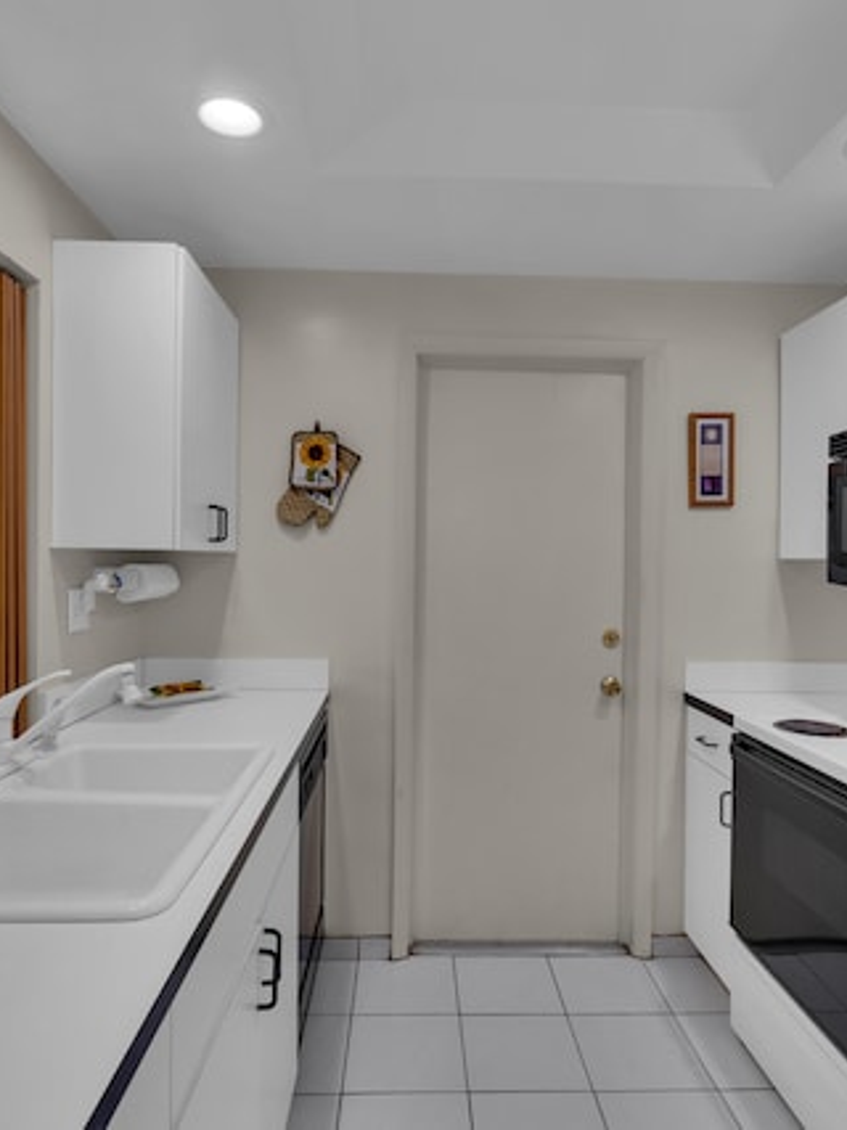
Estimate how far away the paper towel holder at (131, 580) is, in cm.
205.5
